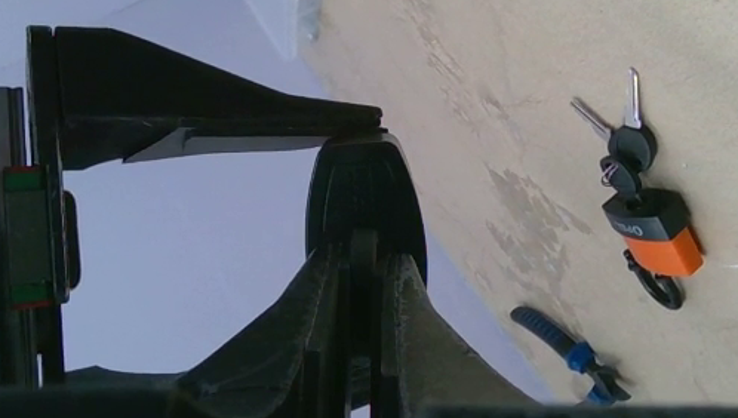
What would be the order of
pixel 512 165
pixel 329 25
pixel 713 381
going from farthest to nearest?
pixel 329 25
pixel 512 165
pixel 713 381

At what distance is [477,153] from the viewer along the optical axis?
20.28 inches

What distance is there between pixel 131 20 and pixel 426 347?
909mm

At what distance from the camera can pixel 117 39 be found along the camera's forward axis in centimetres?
14.6

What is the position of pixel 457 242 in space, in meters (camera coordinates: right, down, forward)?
(0.098, 0.036, 0.701)

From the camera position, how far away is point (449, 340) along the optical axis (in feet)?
0.297

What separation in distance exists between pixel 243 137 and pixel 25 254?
0.176ft

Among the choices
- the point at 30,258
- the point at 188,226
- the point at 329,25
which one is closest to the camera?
the point at 30,258

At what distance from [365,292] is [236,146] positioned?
6.1 cm

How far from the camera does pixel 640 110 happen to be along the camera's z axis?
0.308 m

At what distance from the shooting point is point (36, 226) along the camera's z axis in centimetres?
13.6

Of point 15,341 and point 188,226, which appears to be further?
point 188,226

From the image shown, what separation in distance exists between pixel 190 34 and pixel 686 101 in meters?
0.744

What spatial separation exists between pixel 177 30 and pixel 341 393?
2.849ft

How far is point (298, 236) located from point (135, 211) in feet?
0.659

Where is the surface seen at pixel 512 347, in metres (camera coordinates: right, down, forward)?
(0.164, 0.157, 0.731)

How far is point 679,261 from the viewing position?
1.052ft

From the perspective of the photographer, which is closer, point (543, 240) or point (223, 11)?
point (543, 240)

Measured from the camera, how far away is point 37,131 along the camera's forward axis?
0.448 feet

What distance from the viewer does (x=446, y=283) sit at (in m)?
0.757

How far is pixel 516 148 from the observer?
0.451 metres

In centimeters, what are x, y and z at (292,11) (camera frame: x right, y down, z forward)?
(-7.7, -20.1, 63.9)

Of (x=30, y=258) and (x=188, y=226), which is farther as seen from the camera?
(x=188, y=226)
